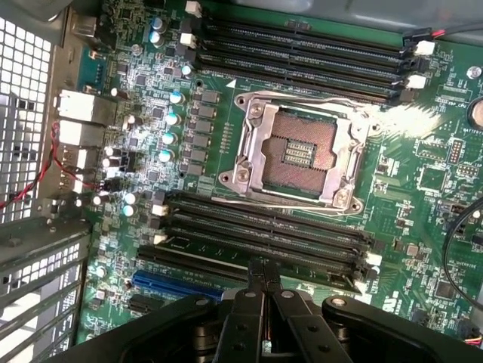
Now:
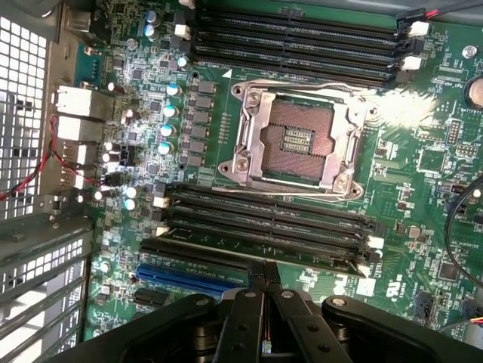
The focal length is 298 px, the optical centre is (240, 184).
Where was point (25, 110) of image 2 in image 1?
[26, 113]
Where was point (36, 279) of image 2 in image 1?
[31, 284]
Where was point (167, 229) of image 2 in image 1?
[165, 237]
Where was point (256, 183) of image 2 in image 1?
[256, 194]
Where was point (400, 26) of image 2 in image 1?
[406, 44]
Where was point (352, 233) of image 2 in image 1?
[349, 248]
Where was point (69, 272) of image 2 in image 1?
[64, 276]
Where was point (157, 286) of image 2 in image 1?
[152, 293]
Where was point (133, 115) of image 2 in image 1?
[135, 121]
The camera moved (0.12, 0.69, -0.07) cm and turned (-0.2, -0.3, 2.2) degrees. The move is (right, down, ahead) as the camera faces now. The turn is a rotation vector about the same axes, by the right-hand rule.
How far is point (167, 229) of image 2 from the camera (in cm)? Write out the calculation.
Same point in image 1: (165, 237)
Lens distortion: small
With the camera's turn undone = (165, 237) rotated by (0.2, 0.3, -2.2) degrees = (169, 239)
Disparity in y = 239 - 229 = 10 px
Pixels from centre = 239 - 184 = 55 px
Depth = (focal length * move down - pixels from centre * move ahead) / disparity = (298 * 0.69 - 55 * (-0.07)) / 10 = (205.62 - (-3.85)) / 10 = 209.47 / 10 = 20.9 cm
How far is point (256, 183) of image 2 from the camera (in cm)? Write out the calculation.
Same point in image 1: (256, 194)
Lens distortion: small
With the camera's turn undone = (256, 194) rotated by (0.2, 0.3, -2.2) degrees = (258, 192)
Disparity in y = 192 - 183 = 9 px, too small to triangulate
Depth ~ 21.1 cm
